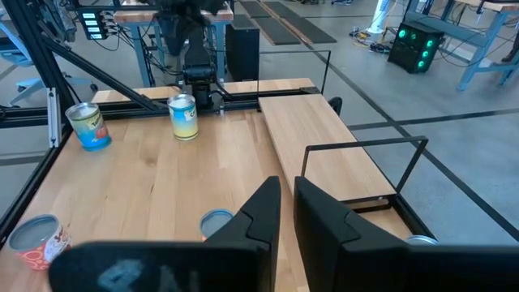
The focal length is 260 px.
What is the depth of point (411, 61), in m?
3.28
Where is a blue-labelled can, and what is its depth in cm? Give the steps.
Position in the image: (181, 102)
Endpoints: (180, 94), (186, 140)
Span in pixels = sqrt((186 - 180)^2 + (140 - 94)^2) = 46 px
Actual span: about 11.8 cm
Depth = focal length * actual span / span in pixels = 260 * 11.8 / 46 = 66.7 cm
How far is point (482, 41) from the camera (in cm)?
266.6
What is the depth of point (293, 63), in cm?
343.7
